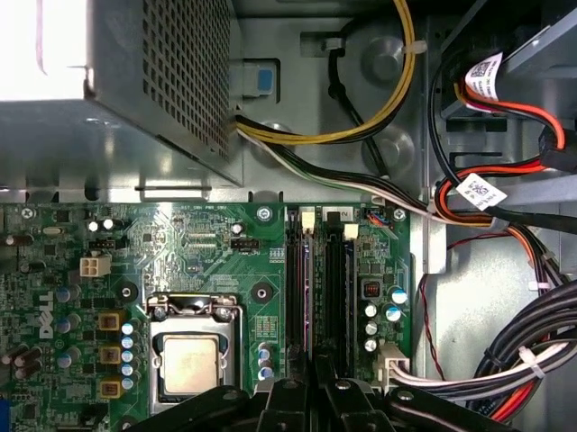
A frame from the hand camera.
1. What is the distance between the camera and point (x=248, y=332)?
7.6 inches
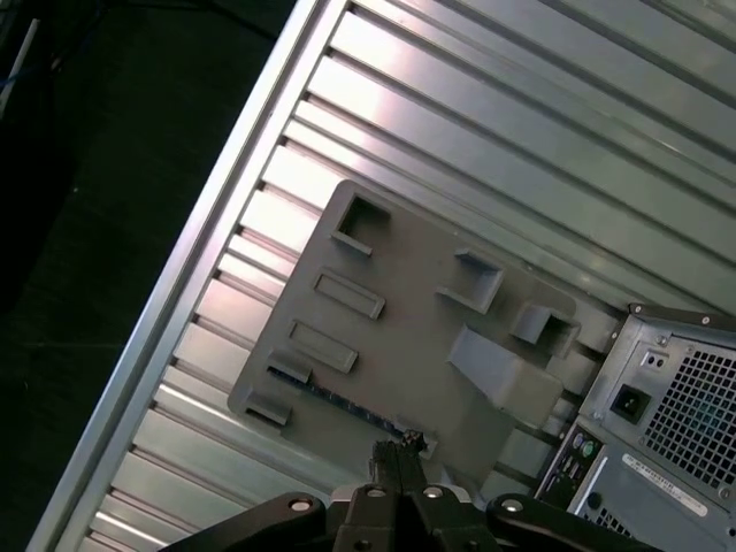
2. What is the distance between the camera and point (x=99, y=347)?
45.3 inches
